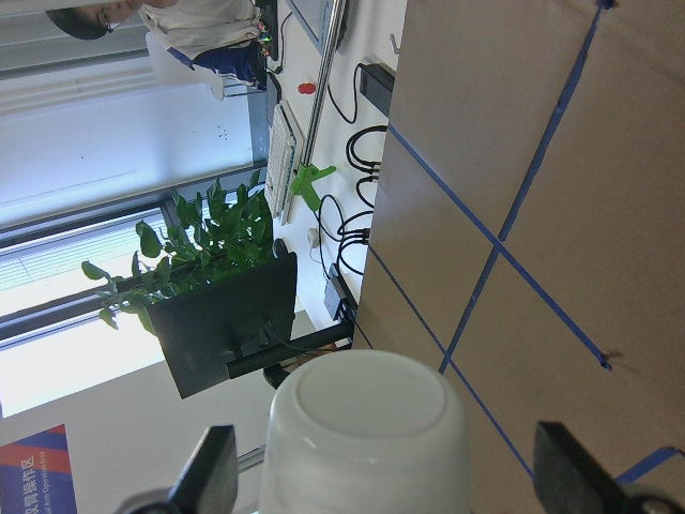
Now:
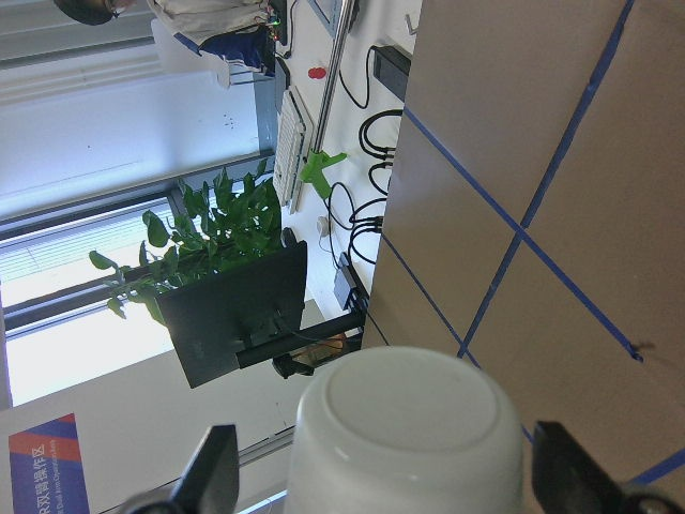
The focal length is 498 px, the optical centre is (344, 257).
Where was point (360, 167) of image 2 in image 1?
[348, 180]
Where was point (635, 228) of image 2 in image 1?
[602, 242]
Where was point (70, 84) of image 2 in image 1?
[64, 95]
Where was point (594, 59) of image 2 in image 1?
[561, 82]
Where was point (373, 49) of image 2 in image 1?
[359, 67]
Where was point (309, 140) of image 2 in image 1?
[300, 153]
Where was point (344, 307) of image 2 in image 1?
[334, 318]
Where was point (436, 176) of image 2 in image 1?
[419, 190]
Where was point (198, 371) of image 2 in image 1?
[189, 381]
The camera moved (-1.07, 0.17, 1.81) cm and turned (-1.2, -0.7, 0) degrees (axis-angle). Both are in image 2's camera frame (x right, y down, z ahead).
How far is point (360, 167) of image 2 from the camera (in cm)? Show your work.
Match in image 1: (348, 180)
Lens distortion: small
Corrected for the turn = (348, 180) rotated by (1.2, 0.7, 0) degrees = (354, 169)
Disparity in x = 354 − 360 = -6 px, too small to triangulate
Estimated depth ≈ 100.3 cm
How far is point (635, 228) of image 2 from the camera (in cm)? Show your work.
Match in image 1: (602, 242)
Lens distortion: small
Corrected for the turn = (602, 242) rotated by (1.2, 0.7, 0) degrees = (610, 231)
Disparity in x = 610 − 635 = -25 px
Pixels from centre = 610 − 344 = 266 px
Depth = (focal length × move right − pixels from centre × move ahead) ÷ disparity = (498 × (-1.07) − 266 × 1.81) ÷ (-25) = (-532.86 − 481.46) ÷ (-25) = -1014.32 ÷ (-25) = 40.6 cm
